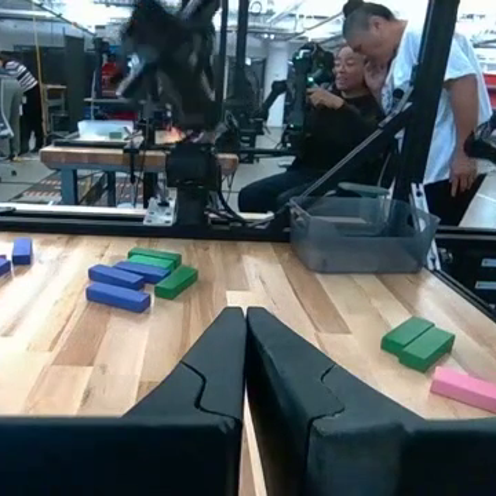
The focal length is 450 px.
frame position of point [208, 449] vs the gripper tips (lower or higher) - lower
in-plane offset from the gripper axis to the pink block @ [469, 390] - right by 21 centimetres, then down by 19 centimetres
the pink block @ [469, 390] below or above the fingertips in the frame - below
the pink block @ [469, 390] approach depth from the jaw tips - 22 centimetres
